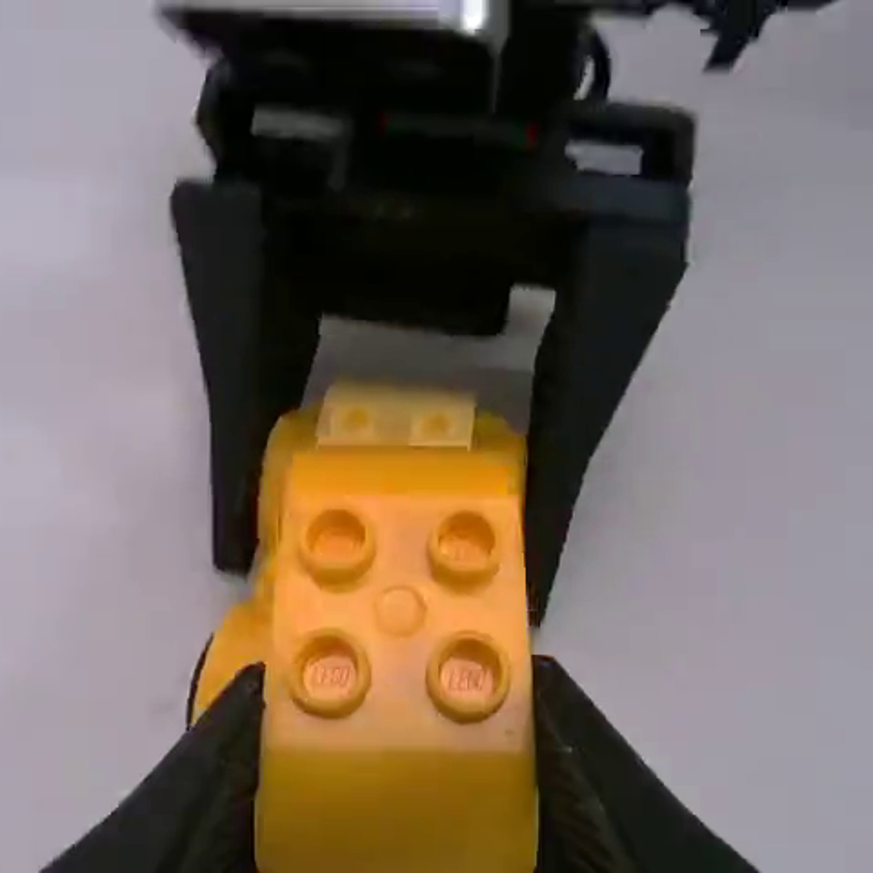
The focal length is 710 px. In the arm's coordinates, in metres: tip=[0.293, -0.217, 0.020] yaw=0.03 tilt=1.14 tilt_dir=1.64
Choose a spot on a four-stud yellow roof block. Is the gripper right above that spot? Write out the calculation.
Four-stud yellow roof block: at (401, 610)
Where the gripper would land: (399, 701)
Gap right in the picture ≈ 0.001 m
Gap up in the picture ≈ 0.008 m
Picture right, in the arm's axes = (cos(yaw), sin(yaw)) = (cos(0.03), sin(0.03)) = (1.000, 0.030)
Picture up, in the arm's axes = (-sin(yaw), cos(yaw)) = (-0.030, 1.000)
Move = gap right · picture right + gap up · picture up = 0.001 · (1.000, 0.030) + 0.008 · (-0.030, 1.000) = (0.001, 0.008) m
New position = tip + move = (0.293, -0.217) + (0.001, 0.008) = (0.294, -0.209) m
Distance to move = √(0.001² + 0.008²) = 0.008 m
Lined up (within 0.02 m)? 0.008 < 0.02, so yes
